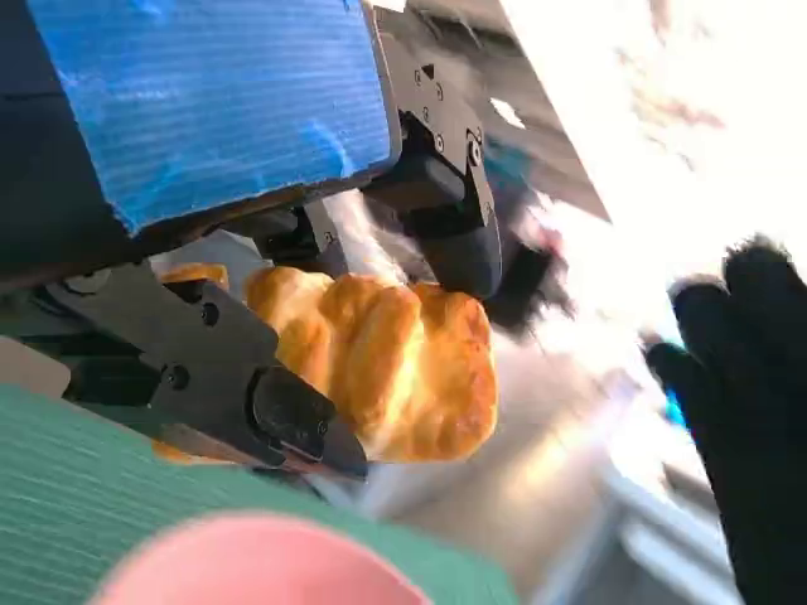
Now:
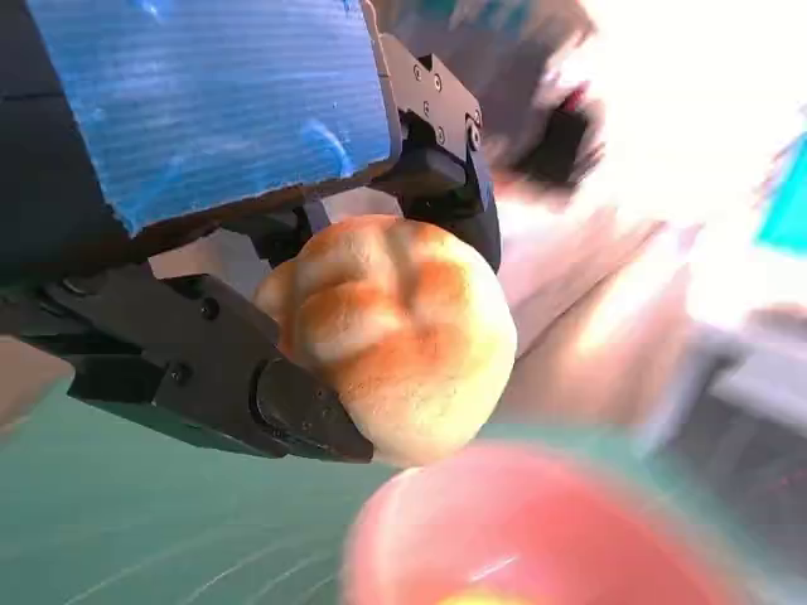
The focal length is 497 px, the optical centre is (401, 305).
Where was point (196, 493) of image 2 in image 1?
[58, 505]
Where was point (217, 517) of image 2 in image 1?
[69, 534]
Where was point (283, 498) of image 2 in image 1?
[147, 533]
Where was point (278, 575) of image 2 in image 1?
out of view
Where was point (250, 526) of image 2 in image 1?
[99, 551]
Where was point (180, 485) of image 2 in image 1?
[46, 494]
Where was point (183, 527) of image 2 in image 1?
[27, 535]
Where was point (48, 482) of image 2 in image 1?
out of view
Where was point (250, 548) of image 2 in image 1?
[88, 574]
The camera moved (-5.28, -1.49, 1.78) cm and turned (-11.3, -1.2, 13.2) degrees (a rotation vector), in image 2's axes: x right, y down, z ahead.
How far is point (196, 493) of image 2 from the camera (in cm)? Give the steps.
Same point in image 1: (58, 505)
Lens distortion: small
With the camera's turn undone = (58, 505) rotated by (11.3, 1.2, -13.2) degrees = (135, 462)
Parallax in x = 135 - 196 = -61 px
Pixels from centre = 135 - 401 = -266 px
Depth = (focal length * move right - pixels from centre * move ahead) / parallax = (497 * (-5.28) - (-266) * 1.78) / (-61) = (-2624.16 - (-473.48)) / (-61) = -2150.68 / (-61) = 35.3 cm
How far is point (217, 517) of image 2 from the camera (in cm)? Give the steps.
Same point in image 1: (69, 534)
Lens distortion: small
With the camera's turn undone = (69, 534) rotated by (11.3, 1.2, -13.2) degrees = (153, 483)
Parallax in x = 153 - 217 = -64 px
Pixels from centre = 153 - 401 = -248 px
Depth = (focal length * move right - pixels from centre * move ahead) / parallax = (497 * (-5.28) - (-248) * 1.78) / (-64) = (-2624.16 - (-441.44)) / (-64) = -2182.72 / (-64) = 34.1 cm
